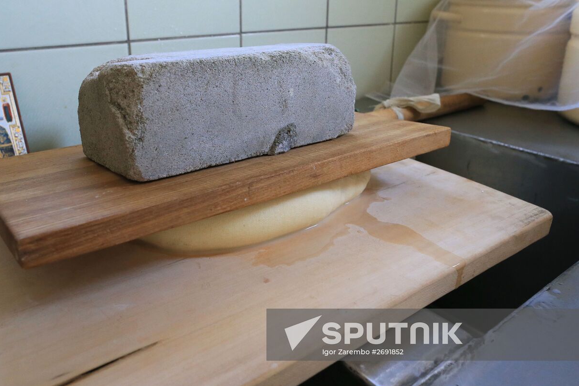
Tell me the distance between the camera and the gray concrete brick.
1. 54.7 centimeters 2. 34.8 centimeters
1.

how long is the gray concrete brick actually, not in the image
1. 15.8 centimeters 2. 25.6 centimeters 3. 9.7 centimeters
2.

